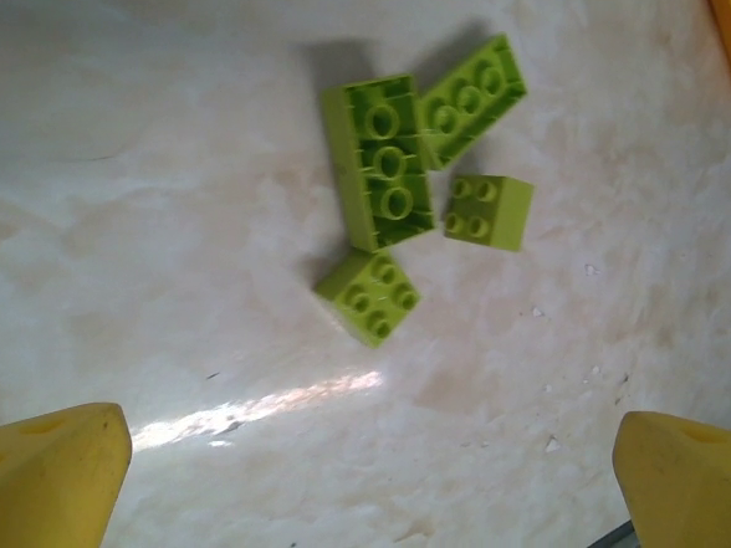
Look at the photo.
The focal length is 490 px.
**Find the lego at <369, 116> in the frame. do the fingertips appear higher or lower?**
Lower.

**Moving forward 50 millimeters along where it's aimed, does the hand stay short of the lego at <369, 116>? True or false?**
True.

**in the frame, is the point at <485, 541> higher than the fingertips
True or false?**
False.

